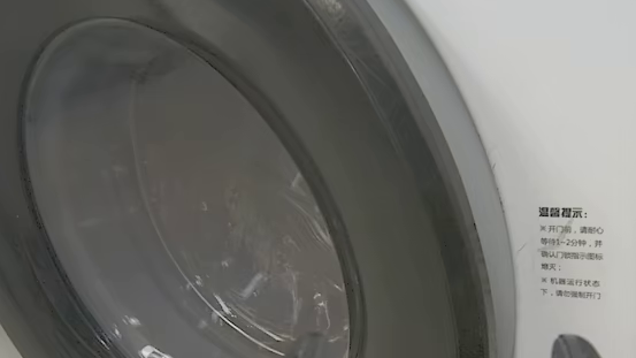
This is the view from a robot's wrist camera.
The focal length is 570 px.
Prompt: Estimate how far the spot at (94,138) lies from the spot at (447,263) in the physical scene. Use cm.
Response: It's about 31.7 cm.

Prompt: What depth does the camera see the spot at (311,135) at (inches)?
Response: It's 11.3 in away.

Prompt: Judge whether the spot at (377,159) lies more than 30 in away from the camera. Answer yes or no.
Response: no

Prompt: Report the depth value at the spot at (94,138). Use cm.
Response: I'd estimate 47.3 cm.

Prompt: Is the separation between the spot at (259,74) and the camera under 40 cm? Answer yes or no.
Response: yes

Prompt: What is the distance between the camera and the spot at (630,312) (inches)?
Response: 9.5 in from the camera.

